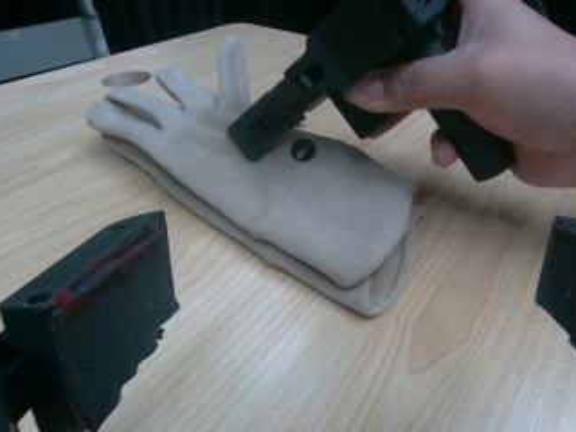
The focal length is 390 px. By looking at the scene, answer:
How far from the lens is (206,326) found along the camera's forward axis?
0.586 ft

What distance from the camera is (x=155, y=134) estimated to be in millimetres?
255

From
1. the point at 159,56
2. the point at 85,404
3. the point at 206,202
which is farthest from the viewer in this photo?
the point at 159,56

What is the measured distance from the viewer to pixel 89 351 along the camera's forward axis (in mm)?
66

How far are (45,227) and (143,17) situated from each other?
1.512 metres

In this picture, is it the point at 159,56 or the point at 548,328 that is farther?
the point at 159,56

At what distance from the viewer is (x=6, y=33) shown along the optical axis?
1.415m

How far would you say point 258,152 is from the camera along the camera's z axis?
0.733 feet

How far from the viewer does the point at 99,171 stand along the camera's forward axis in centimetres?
28.3

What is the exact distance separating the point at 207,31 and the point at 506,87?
50.9 cm

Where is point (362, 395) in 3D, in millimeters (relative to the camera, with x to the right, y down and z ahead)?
(29, 70, 150)

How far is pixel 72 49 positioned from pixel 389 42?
69.11 inches

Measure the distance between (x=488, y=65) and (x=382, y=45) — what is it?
0.150 ft

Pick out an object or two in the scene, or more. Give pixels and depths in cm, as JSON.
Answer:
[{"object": "beige glove", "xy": [306, 207], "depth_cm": 20.5}]

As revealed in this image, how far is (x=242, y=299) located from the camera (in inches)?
7.47

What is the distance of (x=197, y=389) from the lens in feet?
0.511

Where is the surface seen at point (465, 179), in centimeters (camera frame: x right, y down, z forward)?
(12.3, -2.6, 26.1)

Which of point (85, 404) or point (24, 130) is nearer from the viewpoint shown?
point (85, 404)
